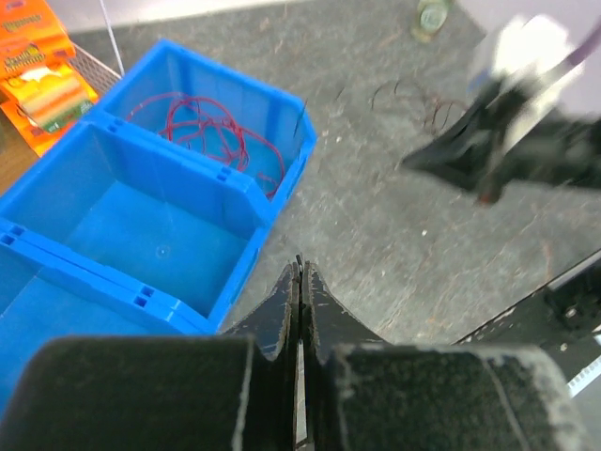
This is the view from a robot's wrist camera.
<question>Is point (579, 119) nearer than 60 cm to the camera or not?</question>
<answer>yes</answer>
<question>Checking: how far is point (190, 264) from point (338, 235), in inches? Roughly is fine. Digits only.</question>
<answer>8</answer>
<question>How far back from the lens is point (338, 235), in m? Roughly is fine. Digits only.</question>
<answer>0.52</answer>
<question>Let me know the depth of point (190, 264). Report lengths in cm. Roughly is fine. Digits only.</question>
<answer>46</answer>
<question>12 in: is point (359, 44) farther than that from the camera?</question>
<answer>yes</answer>
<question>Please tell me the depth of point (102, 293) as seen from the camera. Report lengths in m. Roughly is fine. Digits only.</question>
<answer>0.33</answer>
